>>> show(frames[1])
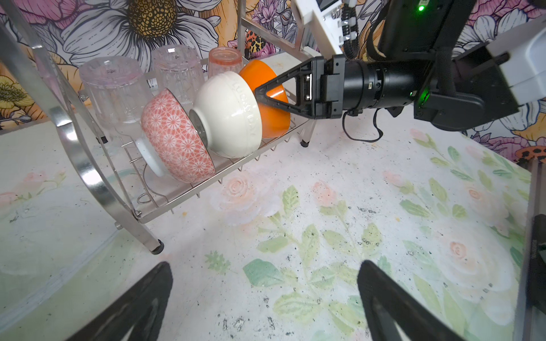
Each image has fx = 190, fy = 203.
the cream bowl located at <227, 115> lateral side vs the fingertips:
left
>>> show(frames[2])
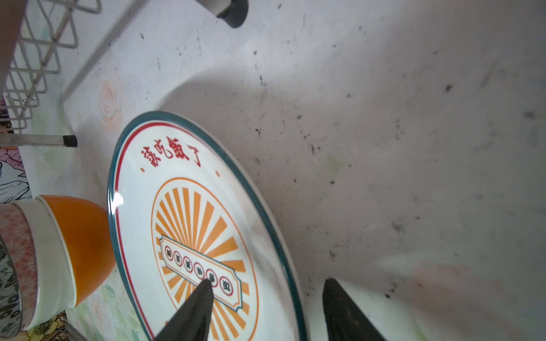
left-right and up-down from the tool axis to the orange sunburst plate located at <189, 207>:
2 inches left and 0 inches up
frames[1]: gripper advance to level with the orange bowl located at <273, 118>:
8 inches
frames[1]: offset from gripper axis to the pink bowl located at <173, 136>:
4 inches left and 1 inch up
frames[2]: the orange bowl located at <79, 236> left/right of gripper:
left
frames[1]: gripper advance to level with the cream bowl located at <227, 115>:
7 inches
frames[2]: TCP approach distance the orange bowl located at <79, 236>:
3 inches
